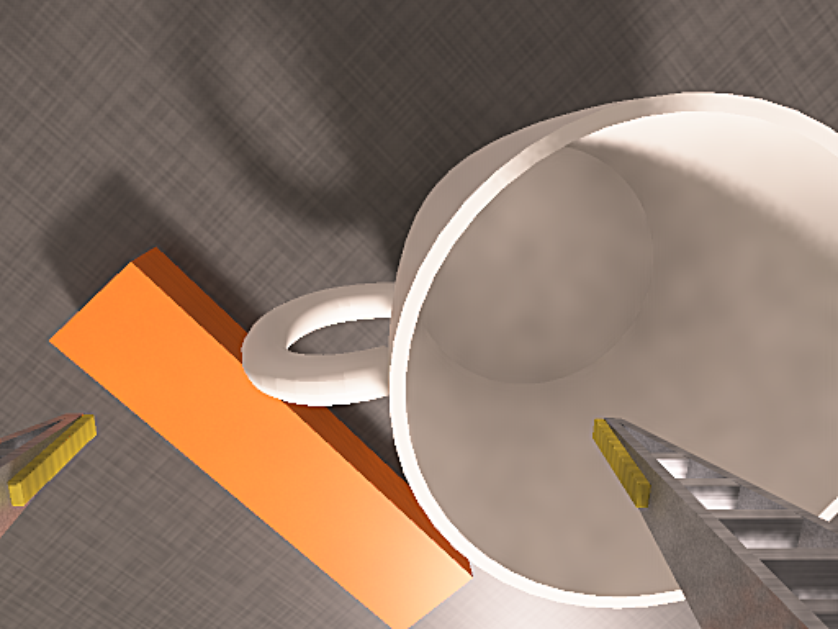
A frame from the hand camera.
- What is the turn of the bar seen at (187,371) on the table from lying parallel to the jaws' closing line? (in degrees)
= 48
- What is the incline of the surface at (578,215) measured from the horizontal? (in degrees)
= 0
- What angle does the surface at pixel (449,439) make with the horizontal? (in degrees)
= 85
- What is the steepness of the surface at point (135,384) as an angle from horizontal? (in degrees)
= 0
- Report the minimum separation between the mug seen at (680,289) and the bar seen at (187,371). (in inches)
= 0.9
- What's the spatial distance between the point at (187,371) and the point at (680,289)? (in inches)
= 5.8
